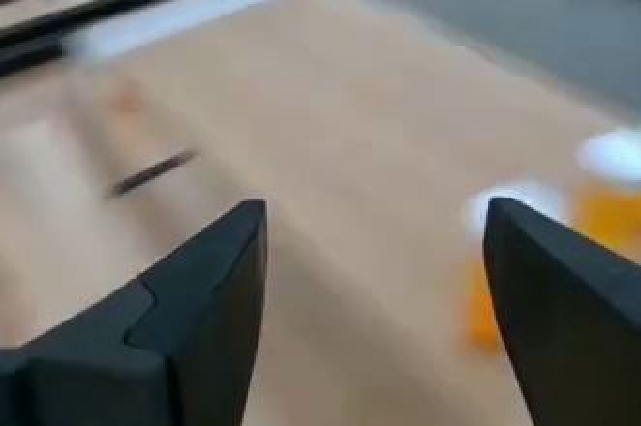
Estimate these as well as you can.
Along the gripper's pointing direction, the white cap at pixel (626, 155) lies ahead of the fingertips by 0.11 meters.
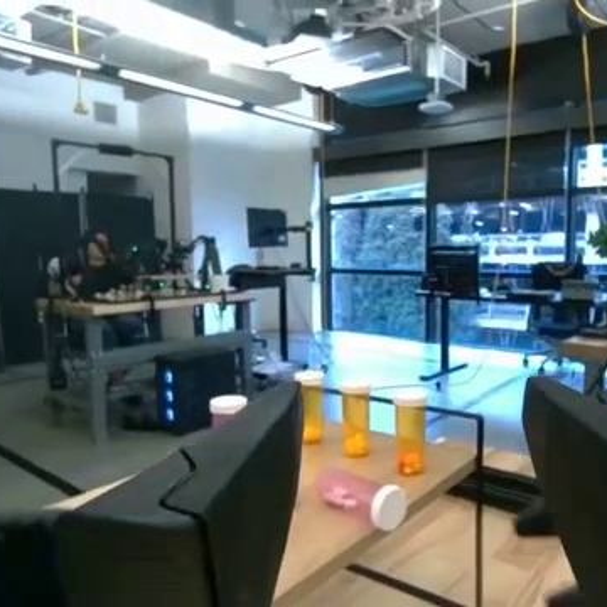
Along the gripper's pointing direction, the pink bottle at pixel (376, 499) lies ahead of the fingertips by 0.18 meters.
